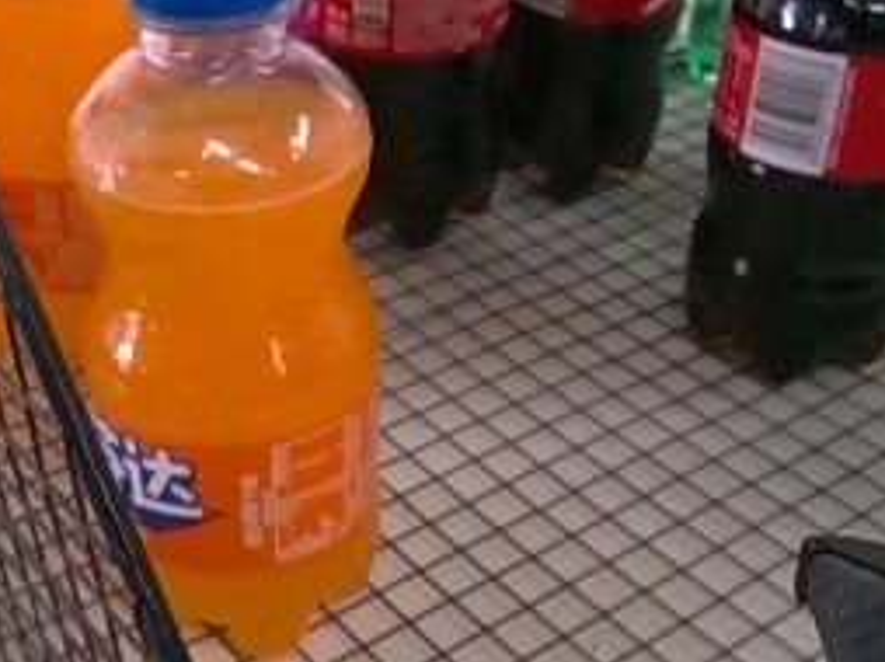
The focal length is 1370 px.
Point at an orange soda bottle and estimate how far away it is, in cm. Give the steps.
Pixel: (221, 287)
Endpoints: (99, 276), (360, 276)
Apparent span = 360 - 99 = 261 px
Actual span ≈ 5.0 cm
Distance = focal length × actual span / apparent span = 1370 × 5.0 / 261 = 26.2 cm
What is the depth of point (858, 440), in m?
0.353
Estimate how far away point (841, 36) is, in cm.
31.3
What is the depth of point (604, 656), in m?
0.300
